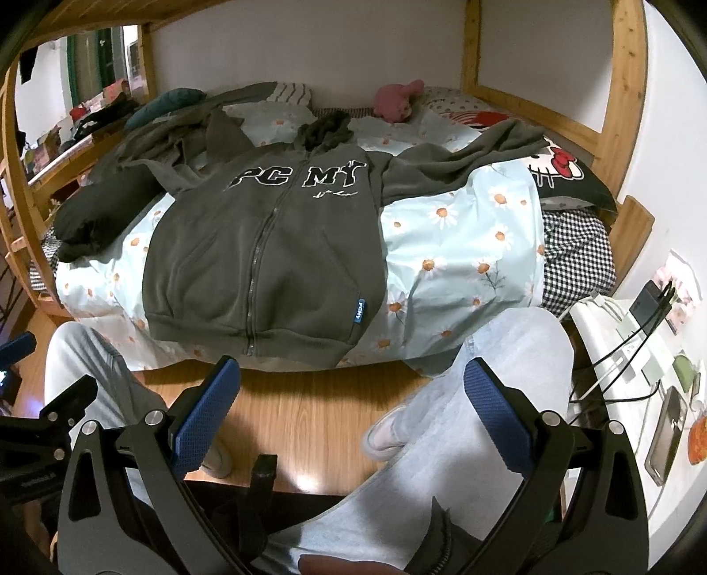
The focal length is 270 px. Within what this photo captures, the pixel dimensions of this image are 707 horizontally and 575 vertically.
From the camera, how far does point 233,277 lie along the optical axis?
47.7cm

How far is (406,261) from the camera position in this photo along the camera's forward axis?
0.493 meters

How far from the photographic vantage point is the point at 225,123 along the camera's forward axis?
0.737 m

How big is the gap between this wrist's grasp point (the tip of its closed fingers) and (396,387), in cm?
74.2

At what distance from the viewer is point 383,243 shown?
19.77 inches

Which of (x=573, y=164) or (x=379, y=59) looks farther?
(x=379, y=59)

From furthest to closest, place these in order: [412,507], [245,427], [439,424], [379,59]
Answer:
[379,59] > [245,427] > [439,424] > [412,507]

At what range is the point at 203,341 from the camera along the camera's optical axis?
48.7cm

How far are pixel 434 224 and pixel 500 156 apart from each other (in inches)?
10.46

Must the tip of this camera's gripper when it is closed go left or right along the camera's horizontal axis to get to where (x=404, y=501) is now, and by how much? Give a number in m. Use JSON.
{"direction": "right", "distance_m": 0.046}

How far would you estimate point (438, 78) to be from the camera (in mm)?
1182

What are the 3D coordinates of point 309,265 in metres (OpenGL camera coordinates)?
(-0.076, 0.040, -0.469)

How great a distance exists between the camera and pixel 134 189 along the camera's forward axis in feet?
1.761

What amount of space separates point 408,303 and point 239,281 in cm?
31.9

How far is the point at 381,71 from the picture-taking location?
45.92 inches

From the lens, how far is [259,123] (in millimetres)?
783

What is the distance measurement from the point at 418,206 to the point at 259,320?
1.242 ft

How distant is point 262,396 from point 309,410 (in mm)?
157

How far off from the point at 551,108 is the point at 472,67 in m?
0.709

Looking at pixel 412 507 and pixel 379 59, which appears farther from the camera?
pixel 379 59

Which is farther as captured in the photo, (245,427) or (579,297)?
(245,427)

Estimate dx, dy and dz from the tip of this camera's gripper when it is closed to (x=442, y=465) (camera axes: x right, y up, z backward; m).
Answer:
(0.083, -0.131, -0.082)

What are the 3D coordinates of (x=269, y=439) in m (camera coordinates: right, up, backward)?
(-0.247, -0.445, -0.694)

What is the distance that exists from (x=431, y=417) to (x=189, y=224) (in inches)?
23.43

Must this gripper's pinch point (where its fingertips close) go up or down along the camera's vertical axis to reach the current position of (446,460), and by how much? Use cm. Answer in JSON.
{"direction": "down", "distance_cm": 12.7}

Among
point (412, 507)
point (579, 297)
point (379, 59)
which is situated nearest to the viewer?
point (412, 507)

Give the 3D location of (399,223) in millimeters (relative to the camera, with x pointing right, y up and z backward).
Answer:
(88, 126, -513)
